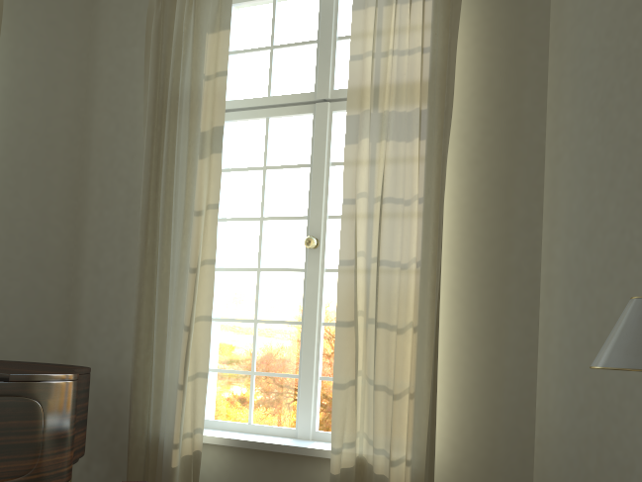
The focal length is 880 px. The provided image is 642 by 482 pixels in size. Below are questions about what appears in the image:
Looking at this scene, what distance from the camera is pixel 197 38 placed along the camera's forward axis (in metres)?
4.70

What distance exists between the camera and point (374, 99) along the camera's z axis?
4211 millimetres

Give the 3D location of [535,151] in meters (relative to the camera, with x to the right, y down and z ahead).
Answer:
(0.96, -0.40, 4.04)

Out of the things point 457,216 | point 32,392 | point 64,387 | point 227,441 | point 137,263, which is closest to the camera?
point 32,392

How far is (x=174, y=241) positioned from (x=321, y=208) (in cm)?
81

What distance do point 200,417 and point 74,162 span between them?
1.78 metres

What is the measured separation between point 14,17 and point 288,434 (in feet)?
9.55

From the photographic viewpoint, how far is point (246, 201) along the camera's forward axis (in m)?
5.02

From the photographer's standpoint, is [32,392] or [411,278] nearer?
[32,392]

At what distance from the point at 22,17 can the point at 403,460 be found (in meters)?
3.38

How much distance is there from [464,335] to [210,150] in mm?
1603

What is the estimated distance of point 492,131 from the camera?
4.14 m

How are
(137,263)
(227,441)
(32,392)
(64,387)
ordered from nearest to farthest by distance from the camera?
(32,392) < (64,387) < (227,441) < (137,263)

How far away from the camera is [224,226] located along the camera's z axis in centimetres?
506

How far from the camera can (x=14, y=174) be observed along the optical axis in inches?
198

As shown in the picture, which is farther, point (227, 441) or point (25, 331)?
point (25, 331)

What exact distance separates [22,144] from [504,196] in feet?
9.17

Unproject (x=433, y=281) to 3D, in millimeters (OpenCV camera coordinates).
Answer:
(508, 185, 4023)

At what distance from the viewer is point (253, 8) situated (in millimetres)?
5179

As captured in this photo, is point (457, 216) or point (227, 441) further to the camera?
point (227, 441)

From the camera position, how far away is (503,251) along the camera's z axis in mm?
4035

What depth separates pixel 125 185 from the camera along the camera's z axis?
501cm

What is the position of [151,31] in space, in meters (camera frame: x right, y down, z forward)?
(-0.94, -1.16, 4.86)
